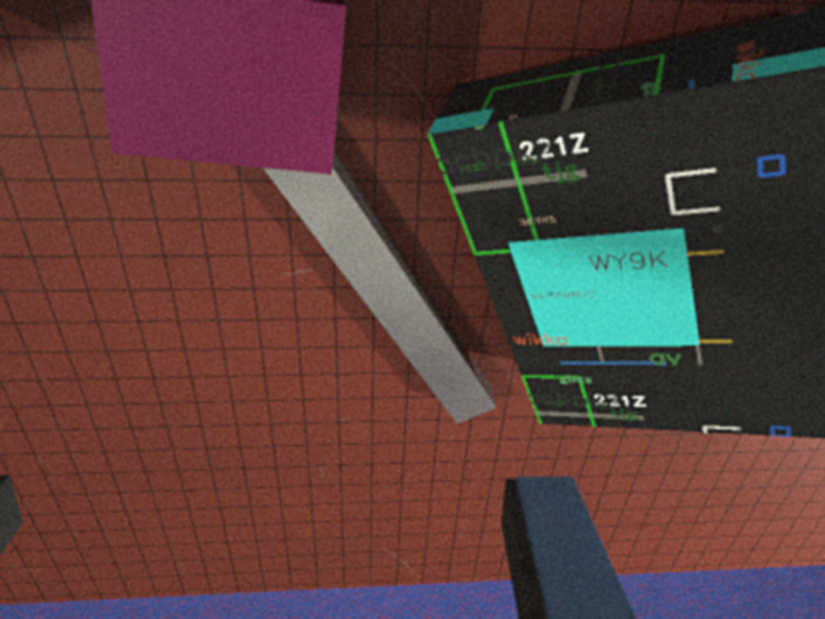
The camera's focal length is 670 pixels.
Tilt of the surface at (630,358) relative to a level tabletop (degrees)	25
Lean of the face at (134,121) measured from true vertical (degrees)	90
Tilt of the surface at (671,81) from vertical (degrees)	0
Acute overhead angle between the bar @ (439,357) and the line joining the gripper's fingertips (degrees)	61
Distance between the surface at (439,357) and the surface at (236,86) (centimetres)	16.0
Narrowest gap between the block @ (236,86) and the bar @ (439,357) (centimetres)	0.4
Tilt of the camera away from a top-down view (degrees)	39
